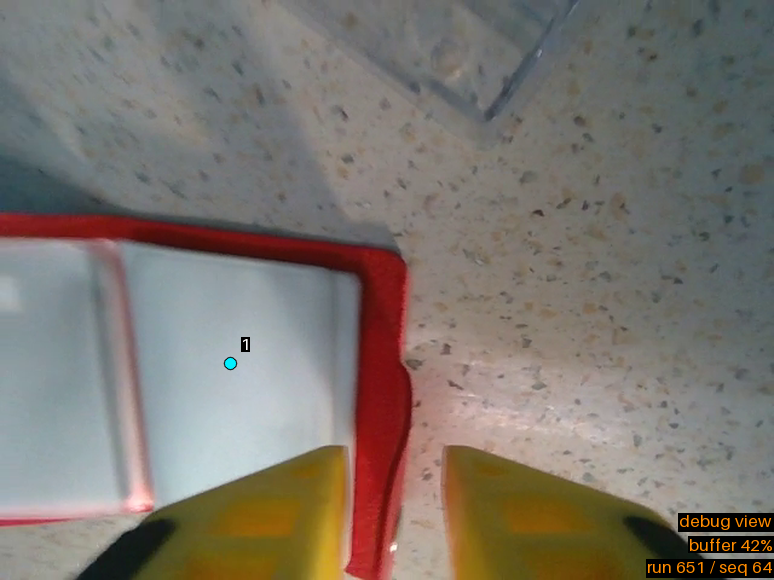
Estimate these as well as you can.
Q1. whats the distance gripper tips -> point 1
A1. 6.6 cm

